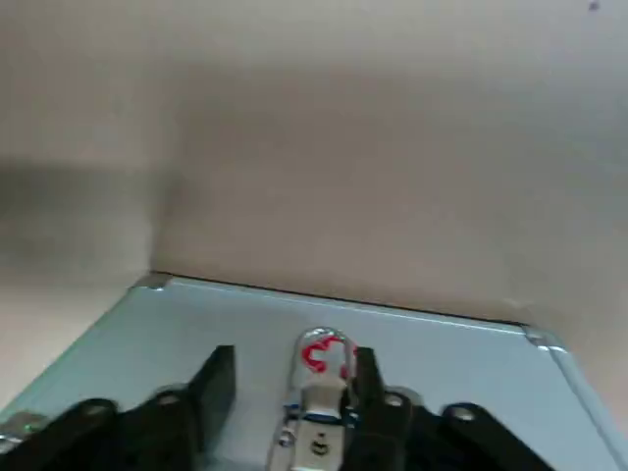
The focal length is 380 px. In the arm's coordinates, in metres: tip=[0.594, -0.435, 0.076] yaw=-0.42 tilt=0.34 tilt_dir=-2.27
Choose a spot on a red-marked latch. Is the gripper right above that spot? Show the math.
Red-marked latch: pixel (324, 357)
Where the gripper would land: (316, 271)
Offset right in the picture ≈ 0.011 m
Offset up in the picture ≈ -0.009 m
Picture right, in the arm's axes = (cos(yaw), sin(yaw)) = (cos(-0.42), sin(-0.42)) = (0.913, -0.408)
Picture up, in the arm's axes = (-sin(yaw), cos(yaw)) = (0.408, 0.913)
Move = offset right × picture right + offset up × picture up = 0.011 × (0.913, -0.408) + (-0.009) × (0.408, 0.913) = (0.006, -0.013) m
New position = tip + move = (0.594, -0.435) + (0.006, -0.013) = (0.600, -0.448) m
Length of the move = √(0.006² + (-0.013)²) = 0.014 m
Lined up (within 0.02 m)? 0.014 < 0.02, so yes
